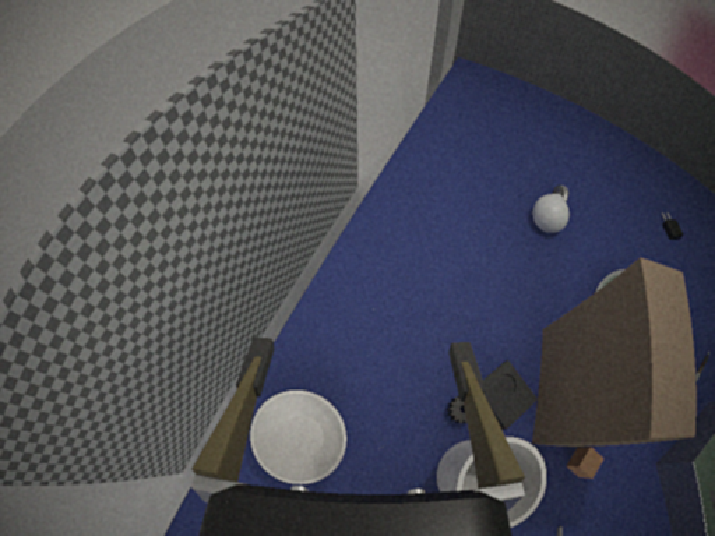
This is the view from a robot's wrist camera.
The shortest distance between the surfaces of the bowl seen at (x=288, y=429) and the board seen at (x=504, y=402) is 14.7 centimeters.
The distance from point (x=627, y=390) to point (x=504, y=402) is 15.6 centimeters.
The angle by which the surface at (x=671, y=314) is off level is 0°.
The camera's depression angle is 63°.
